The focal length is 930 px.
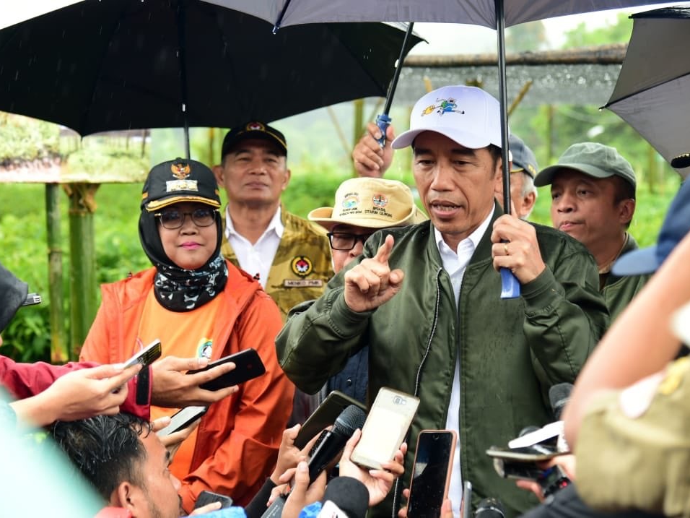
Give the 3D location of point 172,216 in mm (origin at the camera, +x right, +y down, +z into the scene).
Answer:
(-781, -193, 4236)

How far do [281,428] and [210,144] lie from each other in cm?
799

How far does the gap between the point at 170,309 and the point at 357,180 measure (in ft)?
3.36

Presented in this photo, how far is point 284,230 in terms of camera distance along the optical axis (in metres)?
5.20

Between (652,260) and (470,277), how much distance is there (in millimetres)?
1608

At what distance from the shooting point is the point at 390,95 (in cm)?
387

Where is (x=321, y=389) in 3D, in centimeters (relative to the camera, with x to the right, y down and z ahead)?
(-10, 55, 391)

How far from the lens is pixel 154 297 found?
4193mm

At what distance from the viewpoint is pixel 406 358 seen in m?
3.11

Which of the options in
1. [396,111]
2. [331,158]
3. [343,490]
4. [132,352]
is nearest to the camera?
[343,490]

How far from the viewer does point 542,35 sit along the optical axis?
67.9 feet

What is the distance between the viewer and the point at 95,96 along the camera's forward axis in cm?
487

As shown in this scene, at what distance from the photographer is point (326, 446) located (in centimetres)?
296

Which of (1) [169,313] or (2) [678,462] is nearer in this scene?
(2) [678,462]

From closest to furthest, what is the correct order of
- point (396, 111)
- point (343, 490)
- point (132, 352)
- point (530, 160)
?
point (343, 490)
point (132, 352)
point (530, 160)
point (396, 111)

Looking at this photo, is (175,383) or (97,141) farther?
(97,141)

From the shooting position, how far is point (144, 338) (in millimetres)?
4049

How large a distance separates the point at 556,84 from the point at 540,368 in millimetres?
5642

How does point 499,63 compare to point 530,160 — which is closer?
point 499,63

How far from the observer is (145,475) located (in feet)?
8.99

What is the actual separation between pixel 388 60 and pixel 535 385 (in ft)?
8.43

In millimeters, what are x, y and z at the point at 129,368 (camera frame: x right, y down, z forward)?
(-630, 321, 2728)

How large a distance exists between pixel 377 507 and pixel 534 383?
2.21 ft
